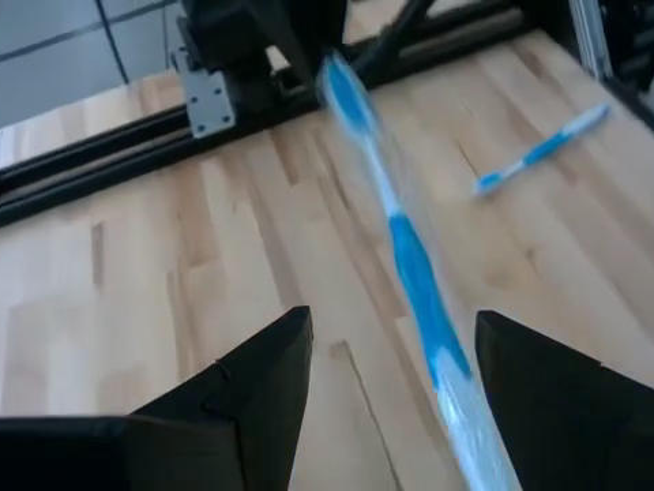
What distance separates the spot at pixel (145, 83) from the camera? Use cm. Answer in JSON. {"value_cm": 61.4}
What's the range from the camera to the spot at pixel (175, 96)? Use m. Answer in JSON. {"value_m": 0.587}
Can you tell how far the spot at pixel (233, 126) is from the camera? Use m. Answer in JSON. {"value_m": 0.507}
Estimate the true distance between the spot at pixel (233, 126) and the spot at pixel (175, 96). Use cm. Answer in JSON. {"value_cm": 13.5}
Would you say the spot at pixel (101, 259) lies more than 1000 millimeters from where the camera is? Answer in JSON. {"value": false}
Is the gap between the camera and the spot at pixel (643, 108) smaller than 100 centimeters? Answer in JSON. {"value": true}
